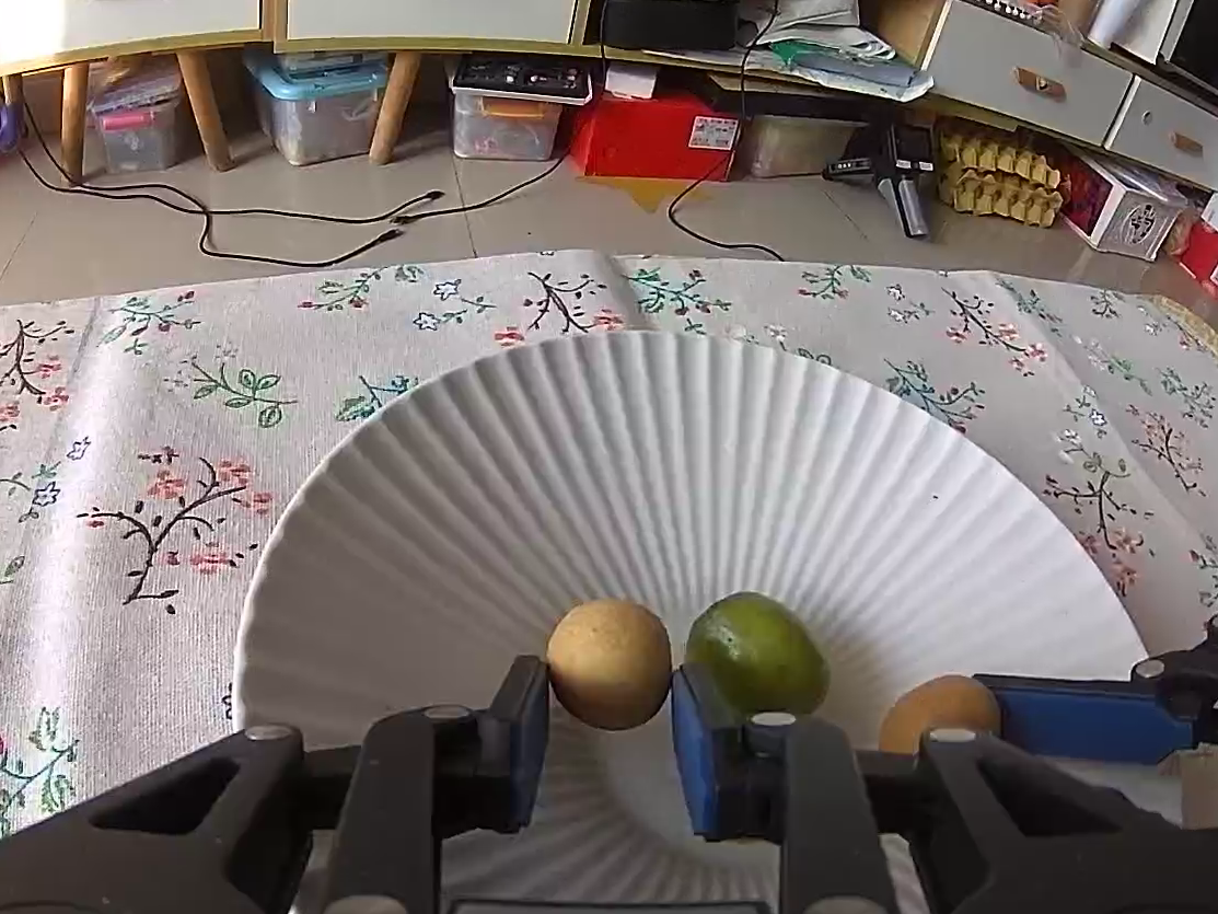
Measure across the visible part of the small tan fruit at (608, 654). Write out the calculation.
Physical span ≈ 2.5 cm
Endpoints: (595, 600), (627, 729)
Span in pixels = √((627 - 595)² + (729 - 600)²) = 133 px
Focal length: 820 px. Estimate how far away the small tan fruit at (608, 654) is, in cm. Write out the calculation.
Distance from the camera = focal length · physical span / span in pixels = 820 · 2.5 / 133 = 15.4 cm
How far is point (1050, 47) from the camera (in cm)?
104.2
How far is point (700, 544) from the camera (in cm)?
21.2
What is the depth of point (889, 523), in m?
0.22
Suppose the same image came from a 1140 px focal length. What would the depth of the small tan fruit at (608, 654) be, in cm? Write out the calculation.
Distance from the camera = focal length · physical span / span in pixels = 1140 · 2.5 / 133 = 21.4 cm
